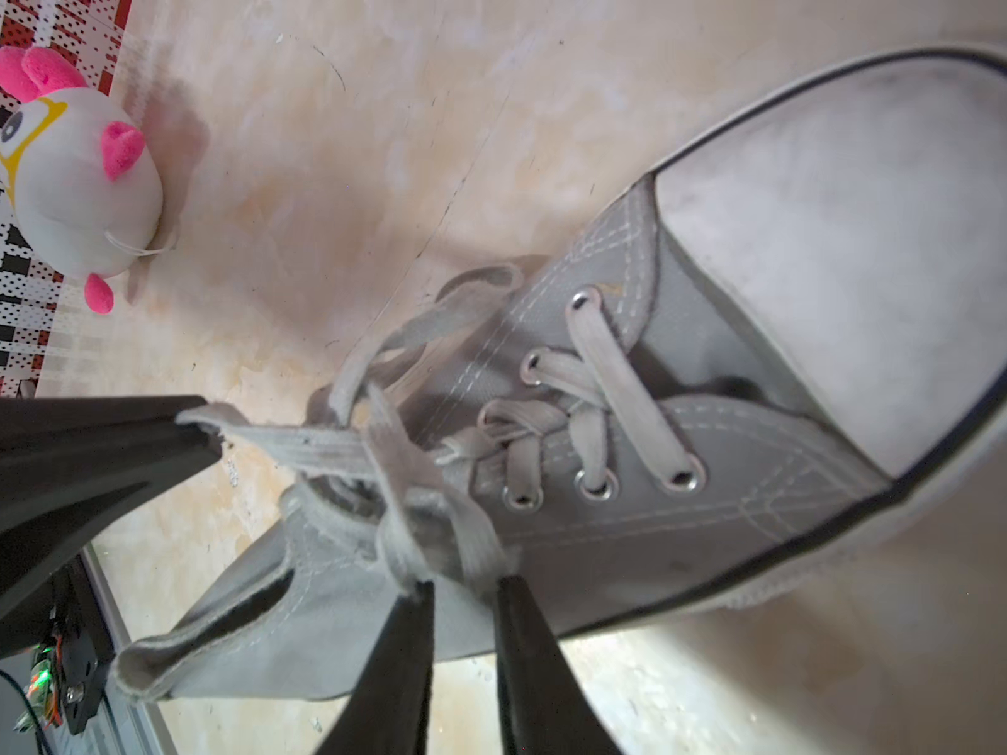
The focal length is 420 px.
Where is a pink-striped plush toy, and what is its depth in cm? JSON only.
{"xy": [78, 171], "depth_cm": 27.9}
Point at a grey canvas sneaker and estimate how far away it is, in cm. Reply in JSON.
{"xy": [703, 410], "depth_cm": 8.4}
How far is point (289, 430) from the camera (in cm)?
9.8
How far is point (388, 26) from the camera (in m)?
0.209
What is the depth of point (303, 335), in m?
0.222
